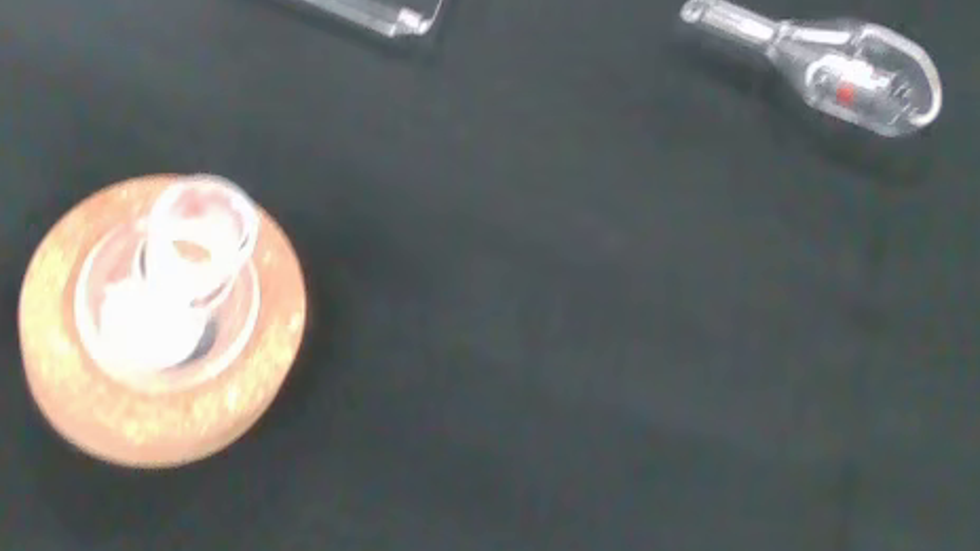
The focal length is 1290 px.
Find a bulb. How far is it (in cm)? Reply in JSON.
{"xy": [858, 70], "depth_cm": 50.5}
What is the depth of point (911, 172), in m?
0.51
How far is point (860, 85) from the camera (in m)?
0.51
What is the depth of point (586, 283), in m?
0.45
